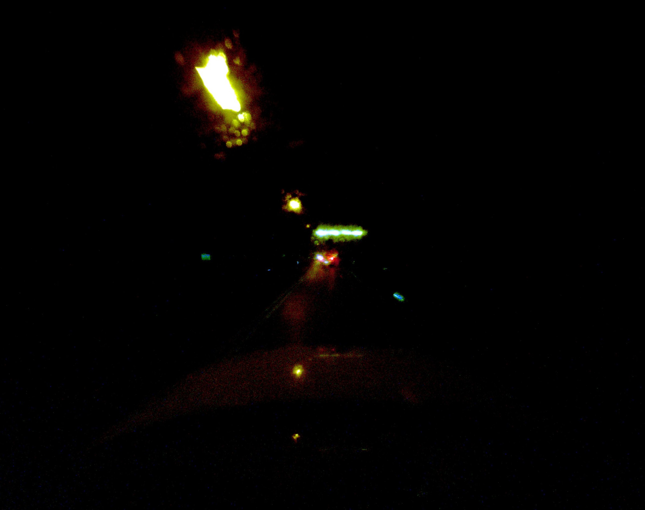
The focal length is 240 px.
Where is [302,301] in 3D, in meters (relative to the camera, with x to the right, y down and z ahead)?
(-0.81, 1.58, 8.02)

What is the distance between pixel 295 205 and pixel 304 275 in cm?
530

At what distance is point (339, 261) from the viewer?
38123 mm

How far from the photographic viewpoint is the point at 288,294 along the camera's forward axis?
30.7 feet

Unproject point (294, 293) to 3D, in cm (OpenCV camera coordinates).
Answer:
(-132, 161, 977)

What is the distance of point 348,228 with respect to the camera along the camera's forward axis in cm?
3804

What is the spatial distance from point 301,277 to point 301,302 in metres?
8.80

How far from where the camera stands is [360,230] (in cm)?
3801

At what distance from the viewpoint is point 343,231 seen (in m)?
38.1

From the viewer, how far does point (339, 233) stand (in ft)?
125

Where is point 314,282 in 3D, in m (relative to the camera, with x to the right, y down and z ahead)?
(-2.04, 4.52, 37.96)

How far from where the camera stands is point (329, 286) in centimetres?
3786

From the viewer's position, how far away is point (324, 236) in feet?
125

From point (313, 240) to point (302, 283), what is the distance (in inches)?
987

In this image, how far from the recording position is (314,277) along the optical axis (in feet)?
125
